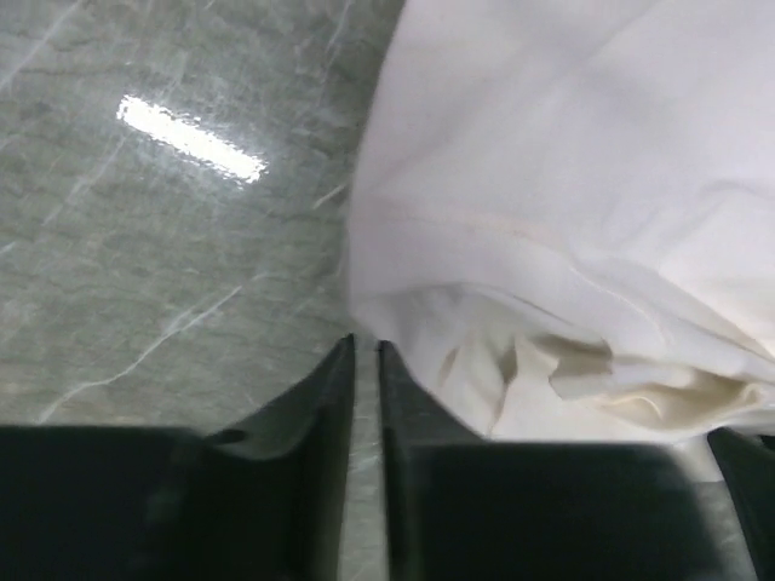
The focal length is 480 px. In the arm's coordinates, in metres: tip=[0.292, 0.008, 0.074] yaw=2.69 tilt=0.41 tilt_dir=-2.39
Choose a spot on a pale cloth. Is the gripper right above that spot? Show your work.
Pale cloth: at (561, 224)
Spot straight below the gripper: (350, 263)
Offset right in the image: about 0.088 m
Offset up in the image: about 0.018 m
Image right, in the arm's axes = (cos(yaw), sin(yaw)) = (cos(2.69), sin(2.69)) = (-0.900, 0.436)
Image up, in the arm's axes = (-sin(yaw), cos(yaw)) = (-0.436, -0.900)
Move = offset right * image right + offset up * image up = 0.088 * (-0.900, 0.436) + 0.018 * (-0.436, -0.900) = (-0.087, 0.022) m
New position = tip + move = (0.292, 0.008) + (-0.087, 0.022) = (0.205, 0.030) m
Length of the move = sqrt((-0.087)^2 + 0.022^2) = 0.090 m
Lined up (within 0.02 m)? 0.090 >= 0.02, so no
